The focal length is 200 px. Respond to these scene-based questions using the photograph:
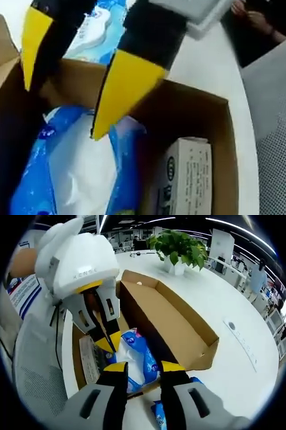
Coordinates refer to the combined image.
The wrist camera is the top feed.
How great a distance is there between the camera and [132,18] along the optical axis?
0.243 ft

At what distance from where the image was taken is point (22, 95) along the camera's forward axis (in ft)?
0.400

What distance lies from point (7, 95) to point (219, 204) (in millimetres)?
156

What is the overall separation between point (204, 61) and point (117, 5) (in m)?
0.157

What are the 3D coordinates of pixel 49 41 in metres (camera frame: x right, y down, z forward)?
(-0.047, -0.037, 0.093)

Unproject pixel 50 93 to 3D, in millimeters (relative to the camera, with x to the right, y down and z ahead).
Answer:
(-69, -12, 140)

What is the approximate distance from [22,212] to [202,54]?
0.321 m

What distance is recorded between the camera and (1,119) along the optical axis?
3.99 inches

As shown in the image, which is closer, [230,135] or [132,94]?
[132,94]

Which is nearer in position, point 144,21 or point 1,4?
point 144,21

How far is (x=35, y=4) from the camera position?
8.4 cm

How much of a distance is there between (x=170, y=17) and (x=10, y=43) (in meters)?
0.111

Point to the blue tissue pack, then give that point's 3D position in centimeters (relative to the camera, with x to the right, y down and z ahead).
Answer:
(71, 179), at (-5.0, 5.1, 12.8)

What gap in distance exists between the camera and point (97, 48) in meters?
0.197

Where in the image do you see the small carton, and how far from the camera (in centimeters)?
(185, 199), 11.8 centimeters

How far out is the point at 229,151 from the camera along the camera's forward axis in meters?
0.124

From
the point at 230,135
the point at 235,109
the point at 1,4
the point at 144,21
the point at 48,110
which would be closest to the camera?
the point at 144,21

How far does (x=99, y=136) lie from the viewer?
100mm

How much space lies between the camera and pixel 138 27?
7.4 centimetres
